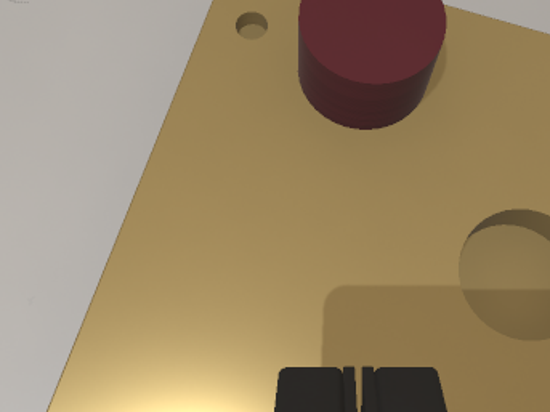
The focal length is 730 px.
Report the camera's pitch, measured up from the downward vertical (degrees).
about 19 deg
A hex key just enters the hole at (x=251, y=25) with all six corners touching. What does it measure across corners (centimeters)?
about 0.8 cm
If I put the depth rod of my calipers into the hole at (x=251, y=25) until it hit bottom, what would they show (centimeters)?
about 0.6 cm
